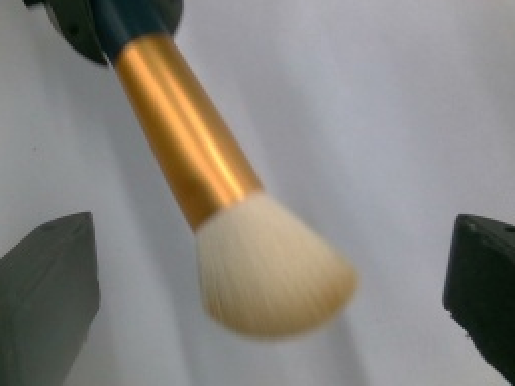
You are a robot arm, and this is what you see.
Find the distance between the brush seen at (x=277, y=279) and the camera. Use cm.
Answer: 9.1 cm.
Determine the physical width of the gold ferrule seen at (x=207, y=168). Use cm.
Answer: 1.8 cm.
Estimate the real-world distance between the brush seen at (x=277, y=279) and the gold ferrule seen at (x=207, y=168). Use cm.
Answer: 3.0 cm.
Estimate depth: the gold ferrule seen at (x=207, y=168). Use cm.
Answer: 10.0 cm.
